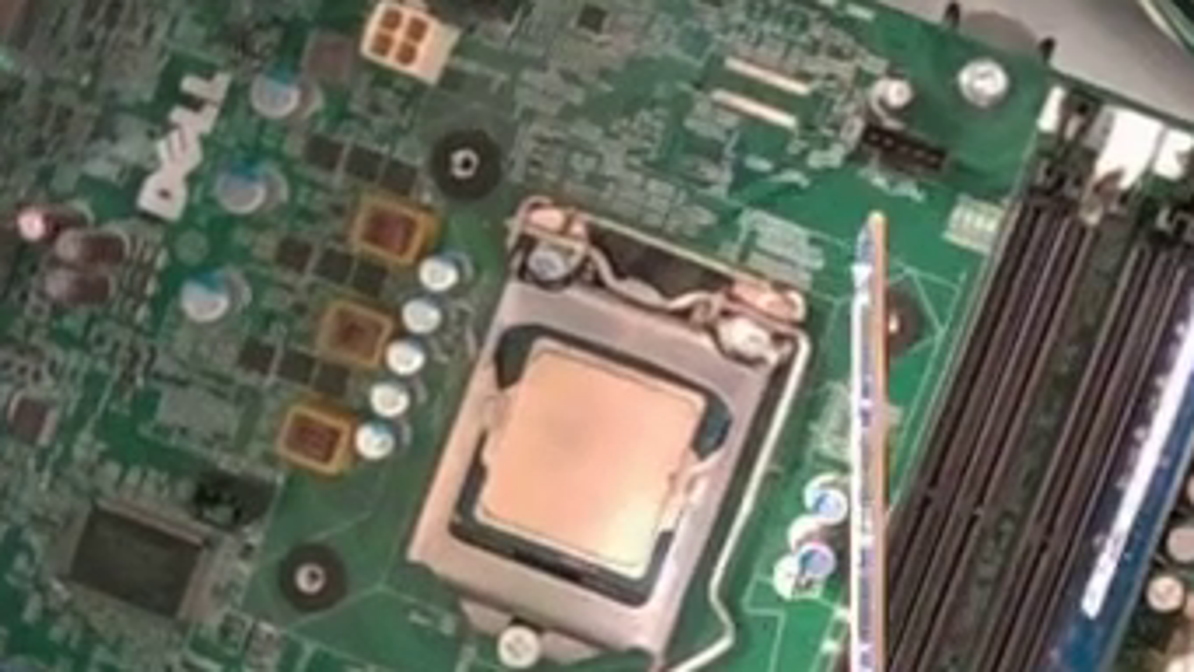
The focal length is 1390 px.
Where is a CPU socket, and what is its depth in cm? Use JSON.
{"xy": [639, 365], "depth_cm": 22.8}
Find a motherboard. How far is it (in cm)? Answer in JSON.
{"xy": [337, 425], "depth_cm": 22.8}
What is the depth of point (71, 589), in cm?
23.6
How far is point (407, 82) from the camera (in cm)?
23.3
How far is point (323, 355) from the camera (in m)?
0.23
